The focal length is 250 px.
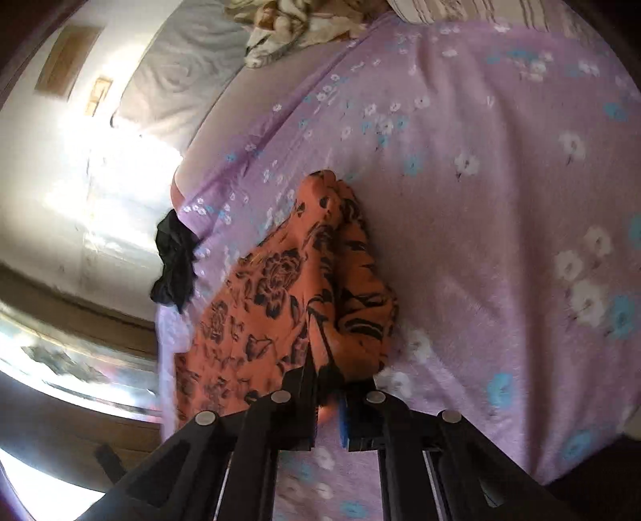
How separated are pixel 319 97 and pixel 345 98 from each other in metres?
0.11

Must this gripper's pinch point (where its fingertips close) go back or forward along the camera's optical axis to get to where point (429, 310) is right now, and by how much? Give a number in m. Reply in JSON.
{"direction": "forward", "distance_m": 0.025}

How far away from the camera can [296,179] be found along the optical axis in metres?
0.37

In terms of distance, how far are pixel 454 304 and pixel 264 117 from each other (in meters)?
0.58

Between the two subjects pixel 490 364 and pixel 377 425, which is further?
pixel 490 364

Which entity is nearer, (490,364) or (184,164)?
(490,364)

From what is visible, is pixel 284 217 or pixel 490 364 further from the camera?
pixel 284 217

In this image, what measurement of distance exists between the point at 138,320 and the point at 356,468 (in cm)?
147.5

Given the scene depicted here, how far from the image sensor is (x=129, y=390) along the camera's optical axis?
2.837 feet

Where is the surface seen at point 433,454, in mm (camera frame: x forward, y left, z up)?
(62, -37, -58)

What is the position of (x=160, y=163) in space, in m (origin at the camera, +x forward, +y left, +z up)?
(0.695, 0.608, 0.438)

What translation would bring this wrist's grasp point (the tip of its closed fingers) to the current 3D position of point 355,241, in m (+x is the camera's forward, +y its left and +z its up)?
(0.047, -0.022, 0.065)

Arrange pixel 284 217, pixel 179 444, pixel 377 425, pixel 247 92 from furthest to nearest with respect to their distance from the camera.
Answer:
pixel 247 92
pixel 284 217
pixel 377 425
pixel 179 444

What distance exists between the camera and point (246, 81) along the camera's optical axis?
45.5 centimetres

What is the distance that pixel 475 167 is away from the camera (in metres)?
0.15

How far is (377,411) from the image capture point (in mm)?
74

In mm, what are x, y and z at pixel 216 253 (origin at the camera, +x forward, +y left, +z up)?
(558, 260, 66)

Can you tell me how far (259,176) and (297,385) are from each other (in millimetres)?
520

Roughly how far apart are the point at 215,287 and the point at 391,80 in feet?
1.67

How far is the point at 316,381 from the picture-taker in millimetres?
96

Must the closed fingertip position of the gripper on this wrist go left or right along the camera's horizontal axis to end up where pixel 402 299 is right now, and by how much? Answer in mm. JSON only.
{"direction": "right", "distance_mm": 56}

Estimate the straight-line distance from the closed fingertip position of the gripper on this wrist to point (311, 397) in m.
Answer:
0.04

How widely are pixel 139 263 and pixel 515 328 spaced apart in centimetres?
139.8

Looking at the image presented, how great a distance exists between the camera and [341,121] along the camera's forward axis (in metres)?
0.34

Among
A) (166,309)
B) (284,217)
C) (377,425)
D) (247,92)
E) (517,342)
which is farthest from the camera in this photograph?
(166,309)

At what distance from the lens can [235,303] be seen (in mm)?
312

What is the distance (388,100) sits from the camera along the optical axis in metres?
0.26
